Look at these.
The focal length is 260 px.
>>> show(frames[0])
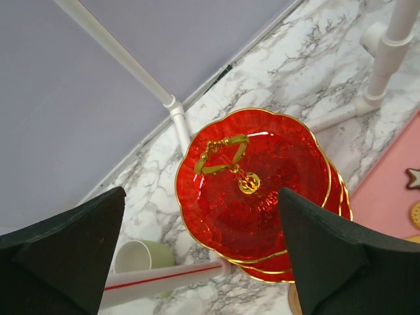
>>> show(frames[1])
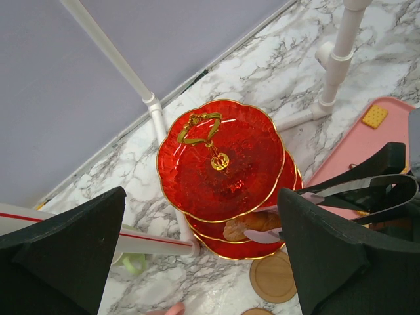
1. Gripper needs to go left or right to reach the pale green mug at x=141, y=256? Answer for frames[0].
left
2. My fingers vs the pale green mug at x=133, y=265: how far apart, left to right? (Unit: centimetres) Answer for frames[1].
left 13.8
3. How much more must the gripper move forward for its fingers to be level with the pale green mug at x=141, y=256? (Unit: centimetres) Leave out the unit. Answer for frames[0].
9.3
